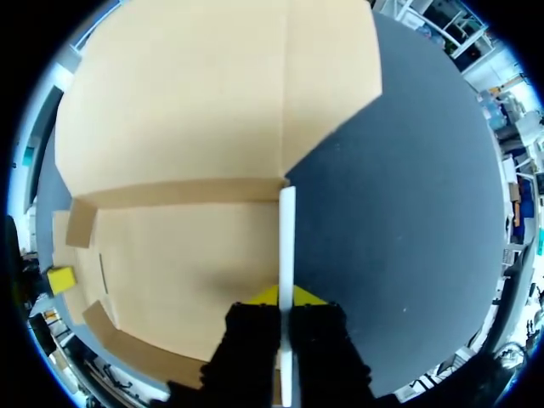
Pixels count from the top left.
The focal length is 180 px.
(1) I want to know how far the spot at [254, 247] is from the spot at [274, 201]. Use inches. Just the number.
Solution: 1.3
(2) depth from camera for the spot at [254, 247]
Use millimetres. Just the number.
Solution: 111
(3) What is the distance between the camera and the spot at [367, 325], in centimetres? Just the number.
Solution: 11.5
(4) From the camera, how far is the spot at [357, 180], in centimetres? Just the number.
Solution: 11.6
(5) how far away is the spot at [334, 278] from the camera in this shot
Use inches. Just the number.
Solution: 4.5
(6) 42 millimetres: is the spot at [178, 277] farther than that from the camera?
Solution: Yes
